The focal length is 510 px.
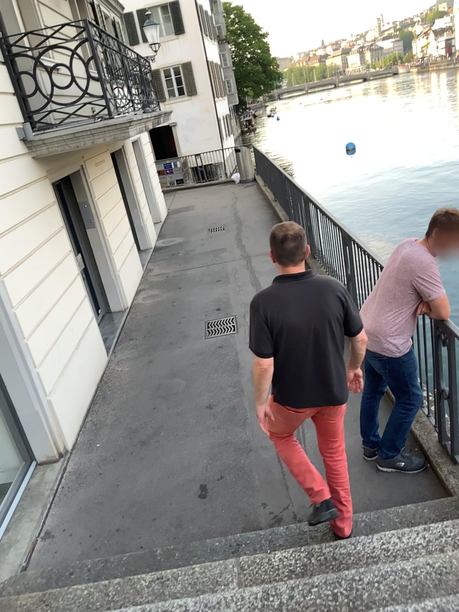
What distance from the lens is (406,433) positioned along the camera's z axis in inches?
147

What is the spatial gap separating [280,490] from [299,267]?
6.22 feet

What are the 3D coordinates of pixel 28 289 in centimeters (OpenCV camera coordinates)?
(-173, -13, 436)

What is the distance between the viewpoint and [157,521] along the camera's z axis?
11.5 ft

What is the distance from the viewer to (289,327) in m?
2.36

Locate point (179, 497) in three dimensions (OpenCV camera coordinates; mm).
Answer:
(-372, 1404, 3705)

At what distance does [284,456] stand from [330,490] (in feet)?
1.18

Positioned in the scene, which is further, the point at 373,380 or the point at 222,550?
the point at 373,380

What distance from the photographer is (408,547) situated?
2559 millimetres

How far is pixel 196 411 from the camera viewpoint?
4727mm

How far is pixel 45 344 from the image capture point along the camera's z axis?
4.48 metres

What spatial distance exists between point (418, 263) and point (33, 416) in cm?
324

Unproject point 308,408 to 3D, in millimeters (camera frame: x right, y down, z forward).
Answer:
(395, 530, 2580)

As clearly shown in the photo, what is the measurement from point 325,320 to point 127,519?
221 cm

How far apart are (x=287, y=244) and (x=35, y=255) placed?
3.06 m

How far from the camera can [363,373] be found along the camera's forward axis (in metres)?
3.45

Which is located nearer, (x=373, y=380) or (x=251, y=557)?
(x=251, y=557)

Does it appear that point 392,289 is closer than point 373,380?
Yes

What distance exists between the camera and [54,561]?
318 cm

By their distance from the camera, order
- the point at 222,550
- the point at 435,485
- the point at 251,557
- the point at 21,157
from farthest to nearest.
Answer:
the point at 21,157, the point at 435,485, the point at 222,550, the point at 251,557

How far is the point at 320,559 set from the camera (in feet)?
8.43

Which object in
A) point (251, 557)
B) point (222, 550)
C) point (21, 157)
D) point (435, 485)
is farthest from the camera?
point (21, 157)

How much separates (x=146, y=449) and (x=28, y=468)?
1033 mm
